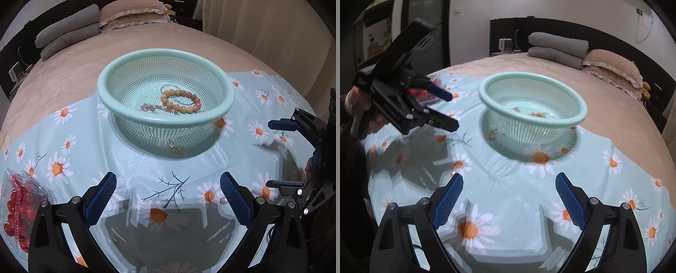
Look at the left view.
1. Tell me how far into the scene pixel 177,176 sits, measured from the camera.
168 millimetres
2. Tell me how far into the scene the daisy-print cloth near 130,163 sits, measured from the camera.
171 millimetres
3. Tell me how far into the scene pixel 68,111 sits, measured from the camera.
216 millimetres
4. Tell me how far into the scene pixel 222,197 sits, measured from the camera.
153 millimetres
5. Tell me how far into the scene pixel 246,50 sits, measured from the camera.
903 millimetres
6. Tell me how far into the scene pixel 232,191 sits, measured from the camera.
86 millimetres
